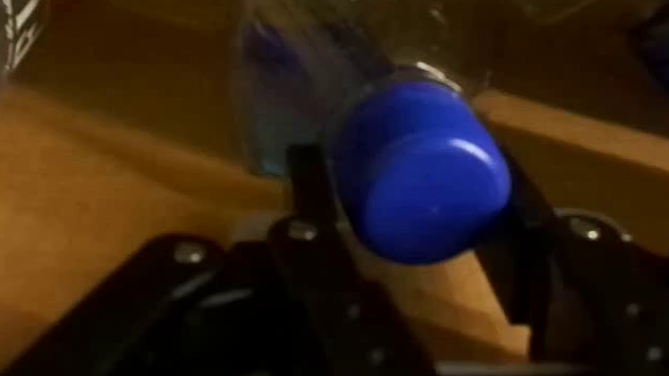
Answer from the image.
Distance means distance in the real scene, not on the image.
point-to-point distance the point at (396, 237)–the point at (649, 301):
5.1 centimeters
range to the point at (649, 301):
10.6 centimeters
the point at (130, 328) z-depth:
10.1 centimeters
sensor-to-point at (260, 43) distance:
18.4 centimeters
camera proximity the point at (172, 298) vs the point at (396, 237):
The point at (172, 298)
